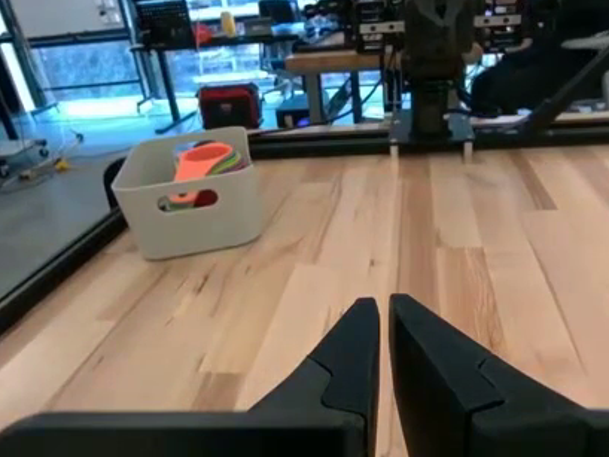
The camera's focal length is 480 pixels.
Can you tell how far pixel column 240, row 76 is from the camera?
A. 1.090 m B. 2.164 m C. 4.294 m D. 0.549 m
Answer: C
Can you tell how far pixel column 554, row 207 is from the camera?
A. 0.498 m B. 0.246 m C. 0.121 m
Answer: A
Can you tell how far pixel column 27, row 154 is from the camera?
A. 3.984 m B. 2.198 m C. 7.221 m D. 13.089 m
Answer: A
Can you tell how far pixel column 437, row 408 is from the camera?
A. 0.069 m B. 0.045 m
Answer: A
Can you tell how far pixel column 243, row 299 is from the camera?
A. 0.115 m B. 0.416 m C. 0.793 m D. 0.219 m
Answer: B
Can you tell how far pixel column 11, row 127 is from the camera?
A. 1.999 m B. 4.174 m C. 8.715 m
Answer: B
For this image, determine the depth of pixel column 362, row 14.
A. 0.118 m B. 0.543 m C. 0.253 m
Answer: B
